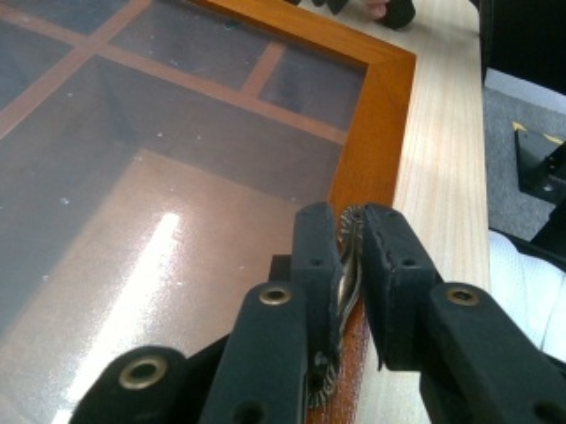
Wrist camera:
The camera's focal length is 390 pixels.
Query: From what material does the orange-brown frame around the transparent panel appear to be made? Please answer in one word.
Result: Wood
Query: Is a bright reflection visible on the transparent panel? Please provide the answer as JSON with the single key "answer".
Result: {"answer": "yes"}
Query: If I drew a straight line from the pale wooden table at (441, 168) to the spot at (370, 405), how long would it be?
Result: My estimate is 5.9in.
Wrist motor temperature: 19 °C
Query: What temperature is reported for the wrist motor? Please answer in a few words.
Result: 19 °C
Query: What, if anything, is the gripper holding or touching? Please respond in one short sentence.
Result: The gripper has a shiny metallic object with ridged edges between its jaws.
